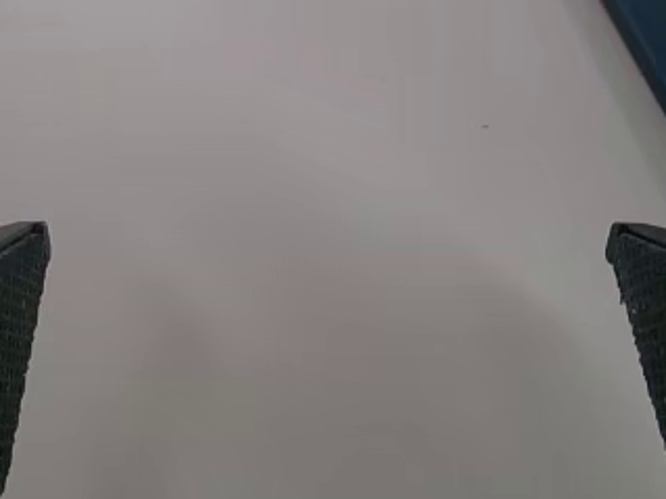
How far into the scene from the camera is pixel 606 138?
173 millimetres

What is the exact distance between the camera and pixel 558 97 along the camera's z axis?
18.1 cm

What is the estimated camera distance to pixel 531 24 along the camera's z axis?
0.642 feet

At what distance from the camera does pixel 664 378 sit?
9.5 cm
